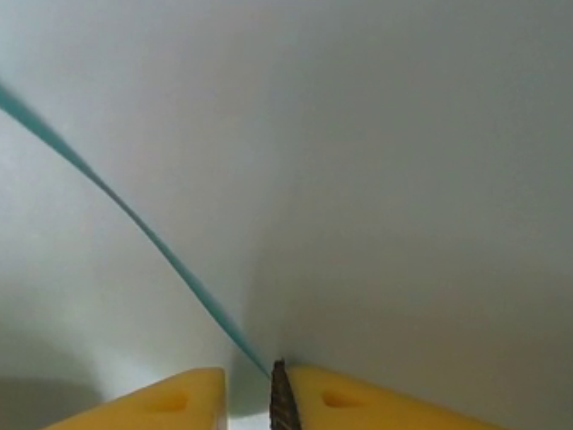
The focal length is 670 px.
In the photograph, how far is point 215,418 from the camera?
77 mm

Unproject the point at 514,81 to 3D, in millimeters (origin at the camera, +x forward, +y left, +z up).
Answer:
(63, -22, 13)

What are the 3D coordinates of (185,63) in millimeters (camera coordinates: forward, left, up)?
(82, 13, 19)

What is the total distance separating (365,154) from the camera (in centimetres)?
7.4

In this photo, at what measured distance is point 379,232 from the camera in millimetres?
77

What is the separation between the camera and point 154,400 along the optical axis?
0.081m

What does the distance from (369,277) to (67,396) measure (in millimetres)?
59

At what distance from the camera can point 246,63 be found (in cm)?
7.8

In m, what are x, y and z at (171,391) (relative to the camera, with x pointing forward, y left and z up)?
(0.083, 0.014, -0.021)

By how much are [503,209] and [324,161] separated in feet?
0.066

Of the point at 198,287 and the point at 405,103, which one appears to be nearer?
the point at 405,103

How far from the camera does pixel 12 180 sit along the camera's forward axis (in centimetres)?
9.9

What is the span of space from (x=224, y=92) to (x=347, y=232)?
2.2 centimetres

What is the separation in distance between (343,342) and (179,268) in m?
0.026

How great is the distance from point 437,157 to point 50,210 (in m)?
0.059

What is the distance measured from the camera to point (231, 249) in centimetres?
9.0

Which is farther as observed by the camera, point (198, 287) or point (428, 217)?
point (198, 287)

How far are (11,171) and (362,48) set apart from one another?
0.059 m

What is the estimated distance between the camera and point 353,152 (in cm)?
7.5

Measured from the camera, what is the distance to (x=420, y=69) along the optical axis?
0.067 meters
